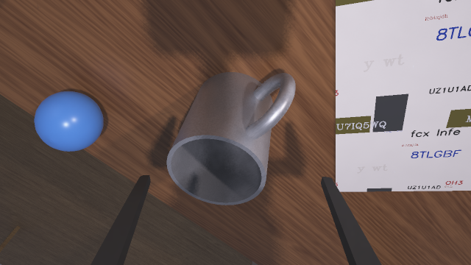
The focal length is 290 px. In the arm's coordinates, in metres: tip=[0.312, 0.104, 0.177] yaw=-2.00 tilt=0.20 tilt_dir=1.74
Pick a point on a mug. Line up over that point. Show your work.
Mug: pixel (231, 123)
Spot straight below the gripper: (260, 62)
Gap right in the image: about -0.011 m
Gap up in the image: about -0.012 m
Image right, in the arm's axes = (cos(yaw), sin(yaw)) = (cos(-2.00), sin(-2.00)) = (-0.416, -0.909)
Image up, in the arm's axes = (-sin(yaw), cos(yaw)) = (0.909, -0.416)
Move = gap right * image right + gap up * image up = -0.011 * (-0.416, -0.909) + (-0.012) * (0.909, -0.416) = (-0.006, 0.015) m
Goal = tip + move = (0.312, 0.104) + (-0.006, 0.015) = (0.306, 0.119) m
Distance to move = sqrt((-0.006)^2 + 0.015^2) = 0.016 m
Lined up before moving (within 0.02 m)? 0.016 < 0.02, so yes
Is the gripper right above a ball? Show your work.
Ball: pixel (68, 121)
Spot straight below the gripper: (260, 62)
Gap right in the image: about -0.153 m
Gap up in the image: about -0.046 m
Image right, in the arm's axes = (cos(yaw), sin(yaw)) = (cos(-2.00), sin(-2.00)) = (-0.416, -0.909)
Image up, in the arm's axes = (-sin(yaw), cos(yaw)) = (0.909, -0.416)
Move = gap right * image right + gap up * image up = -0.153 * (-0.416, -0.909) + (-0.046) * (0.909, -0.416) = (0.022, 0.158) m
Goal = tip + move = (0.312, 0.104) + (0.022, 0.158) = (0.334, 0.262) m
Distance to move = sqrt(0.022^2 + 0.158^2) = 0.160 m
Lined up (within 0.02 m)? 0.160 >= 0.02, so no
